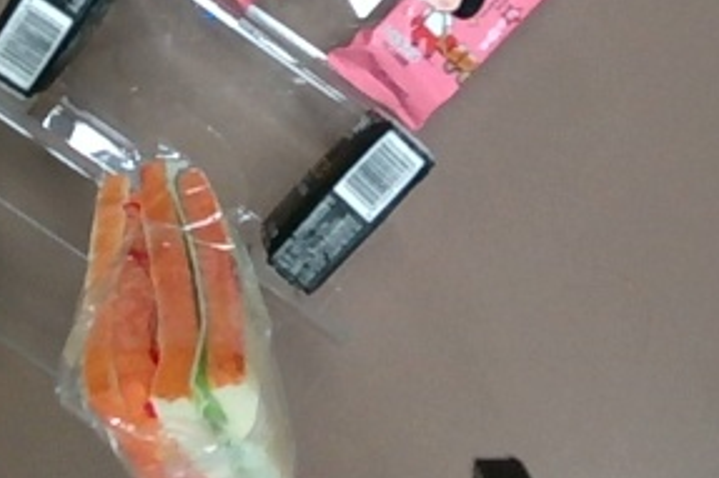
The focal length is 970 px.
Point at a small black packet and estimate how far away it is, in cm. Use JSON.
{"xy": [367, 173], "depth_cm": 37.3}
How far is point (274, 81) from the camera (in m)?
0.508
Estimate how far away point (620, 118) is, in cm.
52.2
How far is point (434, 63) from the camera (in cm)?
44.6
